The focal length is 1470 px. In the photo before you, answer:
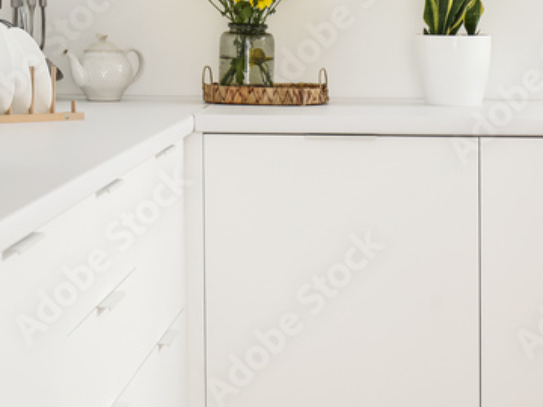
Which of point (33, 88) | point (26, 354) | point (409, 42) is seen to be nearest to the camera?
point (26, 354)

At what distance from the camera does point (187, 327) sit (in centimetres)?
323

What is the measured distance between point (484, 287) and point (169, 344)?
2.28ft

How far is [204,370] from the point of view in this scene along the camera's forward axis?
3.25 m

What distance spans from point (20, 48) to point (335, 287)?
0.82m

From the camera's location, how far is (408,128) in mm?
3151

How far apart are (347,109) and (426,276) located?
0.46 meters

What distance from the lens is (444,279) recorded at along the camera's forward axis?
3.17 meters

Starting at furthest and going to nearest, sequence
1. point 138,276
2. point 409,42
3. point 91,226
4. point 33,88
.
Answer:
point 409,42
point 33,88
point 138,276
point 91,226

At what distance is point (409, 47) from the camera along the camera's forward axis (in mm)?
3728

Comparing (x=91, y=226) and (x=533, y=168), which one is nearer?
(x=91, y=226)

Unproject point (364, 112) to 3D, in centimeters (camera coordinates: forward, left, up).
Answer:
(330, -21, 20)

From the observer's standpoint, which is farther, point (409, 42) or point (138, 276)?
point (409, 42)

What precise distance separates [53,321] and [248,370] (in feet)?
4.27

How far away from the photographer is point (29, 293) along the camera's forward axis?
72.9 inches

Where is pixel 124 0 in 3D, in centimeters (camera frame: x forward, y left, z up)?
(380, 36, 51)

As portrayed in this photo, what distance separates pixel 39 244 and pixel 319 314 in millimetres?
1369

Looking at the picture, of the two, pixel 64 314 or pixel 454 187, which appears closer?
pixel 64 314

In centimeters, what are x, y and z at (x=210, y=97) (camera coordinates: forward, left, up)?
(355, 14, 25)

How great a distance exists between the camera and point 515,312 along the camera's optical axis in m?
3.16

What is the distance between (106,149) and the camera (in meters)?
2.48

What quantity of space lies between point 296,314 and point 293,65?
2.64 feet

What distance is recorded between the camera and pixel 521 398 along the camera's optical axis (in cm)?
317
